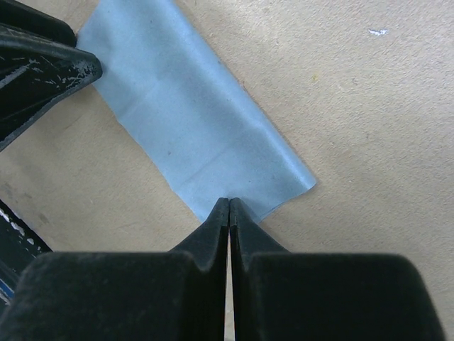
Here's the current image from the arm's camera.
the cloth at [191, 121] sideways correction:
0.02 metres to the left.
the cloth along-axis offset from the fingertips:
0.03 metres.
